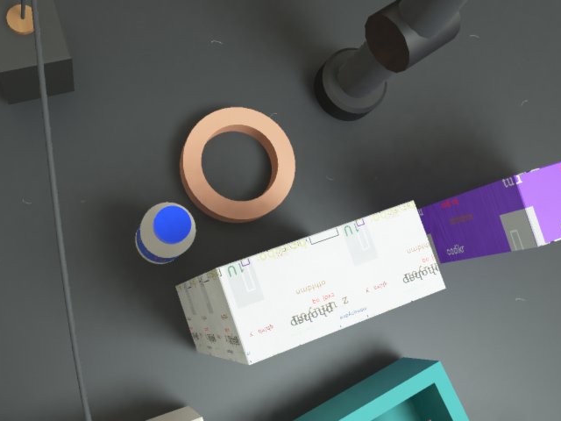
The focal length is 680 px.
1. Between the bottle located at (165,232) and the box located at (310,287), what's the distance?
0.149 meters
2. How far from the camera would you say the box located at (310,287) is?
0.448 meters
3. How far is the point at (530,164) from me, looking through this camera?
0.768 meters
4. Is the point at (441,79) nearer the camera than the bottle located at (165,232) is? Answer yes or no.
no
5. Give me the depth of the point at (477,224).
0.570 meters
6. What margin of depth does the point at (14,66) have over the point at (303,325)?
0.103 meters
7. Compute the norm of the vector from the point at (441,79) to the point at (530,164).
0.139 meters
